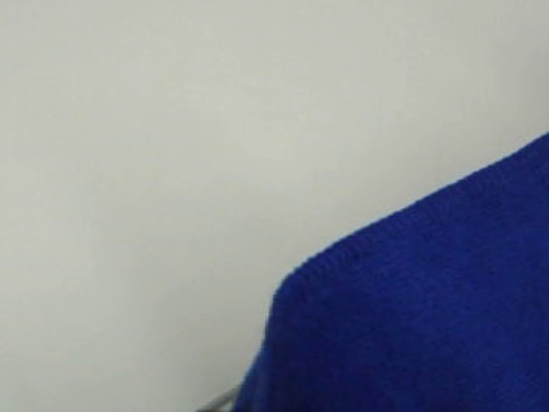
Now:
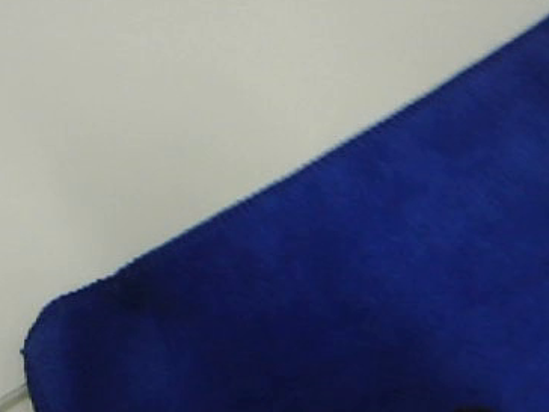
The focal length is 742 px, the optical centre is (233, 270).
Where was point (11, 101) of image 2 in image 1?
[70, 226]
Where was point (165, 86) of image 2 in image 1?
[195, 218]
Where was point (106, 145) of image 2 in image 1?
[147, 266]
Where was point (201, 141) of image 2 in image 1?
[224, 265]
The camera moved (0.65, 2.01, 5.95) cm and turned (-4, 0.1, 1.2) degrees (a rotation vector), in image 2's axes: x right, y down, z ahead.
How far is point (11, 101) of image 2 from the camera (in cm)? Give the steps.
Match in image 1: (70, 226)
Lens distortion: small
With the camera's turn undone = (70, 226) rotated by (4, -0.1, -1.2) degrees = (66, 177)
Parallax in y = 177 - 101 = 76 px
Pixels from centre = 177 - 270 = -93 px
Depth = (focal length * move down - pixels from centre * move ahead) / parallax = (742 * 2.01 - (-93) * 5.95) / 76 = (1491.42 - (-553.35)) / 76 = 2044.77 / 76 = 26.9 cm
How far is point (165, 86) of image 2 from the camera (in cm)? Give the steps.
Match in image 1: (195, 218)
Lens distortion: small
With the camera's turn undone = (195, 218) rotated by (4, -0.1, -1.2) degrees = (192, 166)
Parallax in y = 166 - 86 = 80 px
Pixels from centre = 166 - 270 = -104 px
Depth = (focal length * move down - pixels from centre * move ahead) / parallax = (742 * 2.01 - (-104) * 5.95) / 80 = (1491.42 - (-618.8)) / 80 = 2110.22 / 80 = 26.4 cm
